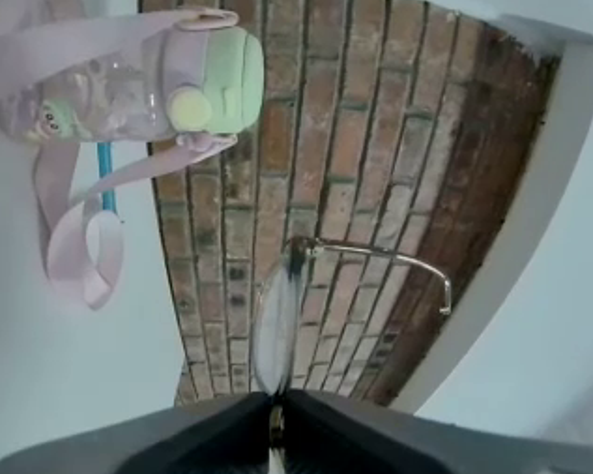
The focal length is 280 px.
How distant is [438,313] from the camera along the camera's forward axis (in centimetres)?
72.8

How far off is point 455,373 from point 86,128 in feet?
2.746

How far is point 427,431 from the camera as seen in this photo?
62 millimetres

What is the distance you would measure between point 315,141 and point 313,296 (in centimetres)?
34.4

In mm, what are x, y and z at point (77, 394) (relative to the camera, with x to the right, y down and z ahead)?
(-239, 170, 231)

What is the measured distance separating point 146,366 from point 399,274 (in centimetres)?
55.9

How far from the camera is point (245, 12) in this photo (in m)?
0.343

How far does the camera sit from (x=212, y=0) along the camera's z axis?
32.9cm

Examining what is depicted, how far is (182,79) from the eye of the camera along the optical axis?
0.445 ft

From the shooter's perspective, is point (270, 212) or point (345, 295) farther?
point (345, 295)

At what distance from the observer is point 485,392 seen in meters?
0.707

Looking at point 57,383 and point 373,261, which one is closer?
point 57,383

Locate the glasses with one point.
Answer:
(279, 315)

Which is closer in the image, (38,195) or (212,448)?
(212,448)

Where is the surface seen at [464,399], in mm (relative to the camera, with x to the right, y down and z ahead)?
(526, 490, 722)

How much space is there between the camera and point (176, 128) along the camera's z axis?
159 mm

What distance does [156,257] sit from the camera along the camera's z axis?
48.7 centimetres

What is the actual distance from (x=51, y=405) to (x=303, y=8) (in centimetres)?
56.8
